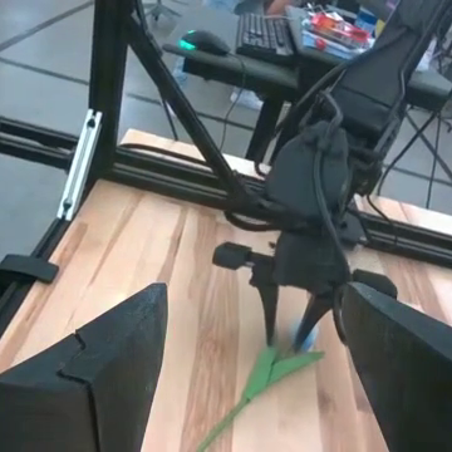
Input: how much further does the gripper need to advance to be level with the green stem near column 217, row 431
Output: around 18.4 centimeters
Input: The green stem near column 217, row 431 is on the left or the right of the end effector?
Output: left
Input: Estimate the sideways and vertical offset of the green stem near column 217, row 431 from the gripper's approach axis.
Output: left: 1.0 centimeters; down: 24.6 centimeters
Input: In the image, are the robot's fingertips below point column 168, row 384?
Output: no
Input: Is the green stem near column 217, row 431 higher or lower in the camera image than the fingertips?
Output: lower
